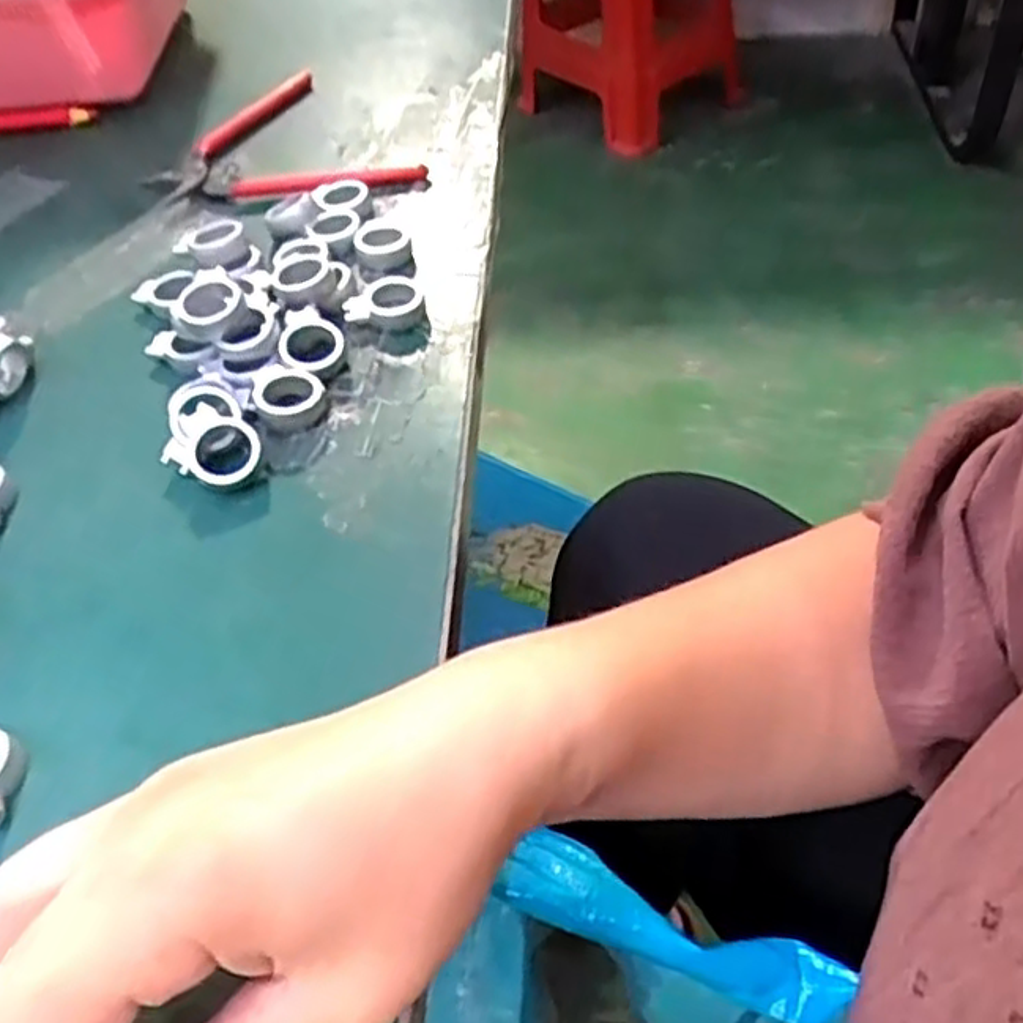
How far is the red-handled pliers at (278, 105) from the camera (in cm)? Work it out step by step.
Opposite edges: (159, 188), (424, 165)
True span across the line of sight ≈ 14.1 cm
Span in the image = √((424 - 159)² + (188 - 165)²) = 266 px
Focal length ≈ 940 px
Depth = focal length × true span / span in the image = 940 × 14.1 / 266 = 49.8 cm
